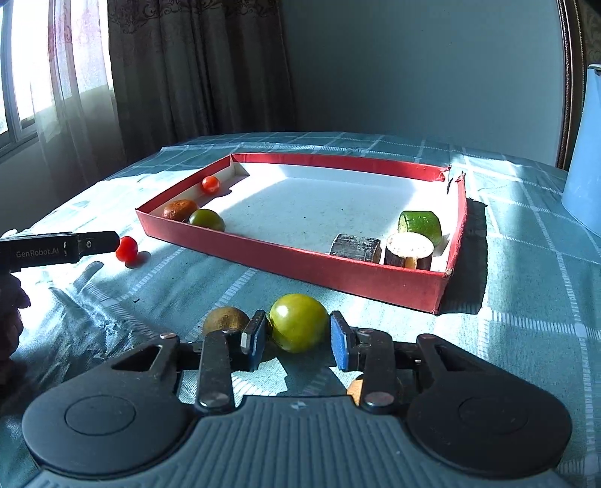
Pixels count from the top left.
How far do you reckon the brown fruit at [225, 320] is from the red shallow box at [301, 259]? 0.067 metres
Work out how far pixel [164, 341] is from the camera's viewpoint. 0.085 metres
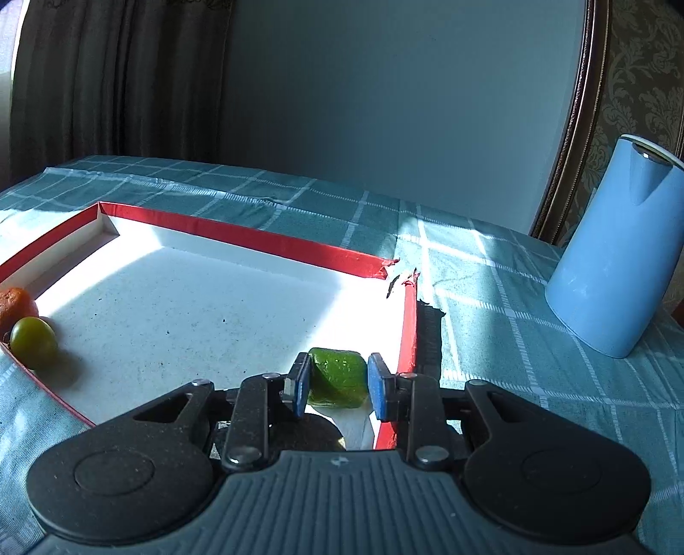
How far do you reckon pixel [460, 191] is from the red box at [256, 239]? 0.835 metres
Work out how far the red box at [256, 239] is from the camera's viewpoint. 0.263 metres
